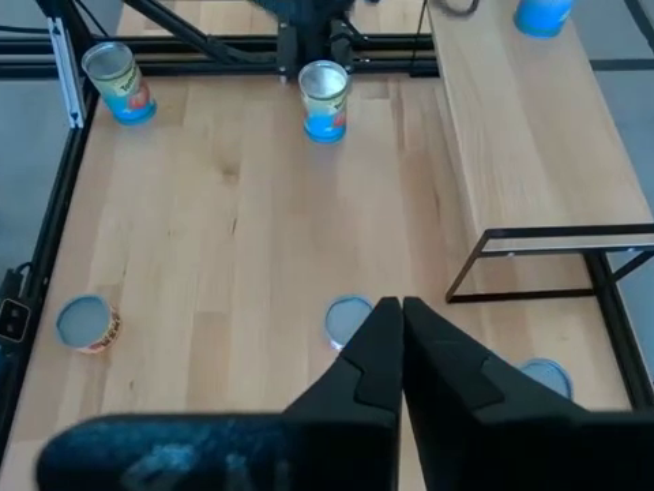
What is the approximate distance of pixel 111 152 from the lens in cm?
68.0

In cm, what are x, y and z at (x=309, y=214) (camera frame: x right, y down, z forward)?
(-2.3, -4.4, 62.7)

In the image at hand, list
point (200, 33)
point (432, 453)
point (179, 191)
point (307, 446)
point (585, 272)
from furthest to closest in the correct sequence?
point (200, 33), point (179, 191), point (585, 272), point (432, 453), point (307, 446)

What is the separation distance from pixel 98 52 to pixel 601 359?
79.4 centimetres

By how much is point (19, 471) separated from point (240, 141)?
1.614 feet

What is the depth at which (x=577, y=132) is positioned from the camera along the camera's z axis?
501 mm

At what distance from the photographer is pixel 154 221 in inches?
24.58

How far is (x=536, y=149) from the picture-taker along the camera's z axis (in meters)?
0.491

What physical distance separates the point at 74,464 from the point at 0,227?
6.084 feet

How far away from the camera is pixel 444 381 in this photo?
0.218 feet

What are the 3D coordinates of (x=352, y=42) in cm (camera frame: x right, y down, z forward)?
(4.5, -34.9, 75.3)

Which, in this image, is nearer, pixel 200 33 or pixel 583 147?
pixel 583 147

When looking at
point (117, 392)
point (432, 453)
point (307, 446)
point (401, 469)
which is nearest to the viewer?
point (307, 446)

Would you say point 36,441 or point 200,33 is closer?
point 36,441

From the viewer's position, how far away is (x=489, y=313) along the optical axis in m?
0.559

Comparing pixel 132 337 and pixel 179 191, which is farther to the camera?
pixel 179 191

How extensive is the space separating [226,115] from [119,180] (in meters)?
0.191

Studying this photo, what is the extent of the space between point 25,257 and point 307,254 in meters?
1.304

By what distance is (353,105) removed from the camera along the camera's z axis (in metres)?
0.718

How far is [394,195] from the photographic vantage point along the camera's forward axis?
64.1 centimetres

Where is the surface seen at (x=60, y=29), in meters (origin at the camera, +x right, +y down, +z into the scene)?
(-0.387, -0.315, 0.654)

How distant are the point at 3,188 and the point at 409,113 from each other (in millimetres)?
1562

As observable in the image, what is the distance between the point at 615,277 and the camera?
0.538 metres
